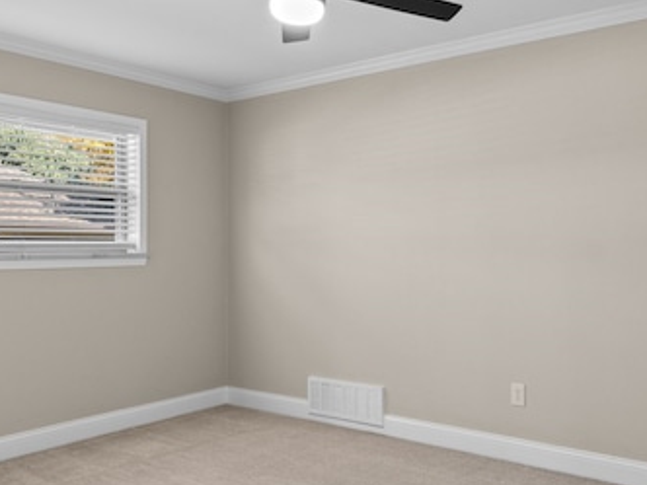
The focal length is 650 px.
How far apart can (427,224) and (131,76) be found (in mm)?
2254

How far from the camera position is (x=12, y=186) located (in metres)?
4.16

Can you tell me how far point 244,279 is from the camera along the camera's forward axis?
511 cm

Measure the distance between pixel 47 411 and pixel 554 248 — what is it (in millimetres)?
3225

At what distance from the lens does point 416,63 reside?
13.3 feet

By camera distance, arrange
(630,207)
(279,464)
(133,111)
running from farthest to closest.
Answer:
1. (133,111)
2. (279,464)
3. (630,207)

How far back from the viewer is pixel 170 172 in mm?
4899

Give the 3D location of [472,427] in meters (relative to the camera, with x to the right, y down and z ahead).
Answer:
(0.90, 1.11, 3.73)

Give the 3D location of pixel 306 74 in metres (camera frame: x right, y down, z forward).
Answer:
(-0.09, -1.16, 4.65)

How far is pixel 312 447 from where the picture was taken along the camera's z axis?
4.00 metres

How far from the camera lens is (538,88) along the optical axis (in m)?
3.48

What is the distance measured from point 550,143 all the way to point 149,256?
9.37 feet

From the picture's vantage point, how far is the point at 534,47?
349 centimetres

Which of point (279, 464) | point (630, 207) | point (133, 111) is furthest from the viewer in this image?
point (133, 111)

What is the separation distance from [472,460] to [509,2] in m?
2.49

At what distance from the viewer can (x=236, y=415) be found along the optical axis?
480 cm

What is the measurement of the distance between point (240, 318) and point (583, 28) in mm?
3214

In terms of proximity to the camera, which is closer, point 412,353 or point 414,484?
point 414,484

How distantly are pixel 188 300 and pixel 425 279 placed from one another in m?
1.92

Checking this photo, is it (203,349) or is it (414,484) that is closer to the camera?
(414,484)

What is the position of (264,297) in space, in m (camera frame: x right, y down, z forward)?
(-0.42, 0.42, 4.96)

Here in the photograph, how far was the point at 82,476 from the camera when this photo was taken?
12.1 feet

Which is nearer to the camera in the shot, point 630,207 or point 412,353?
point 630,207
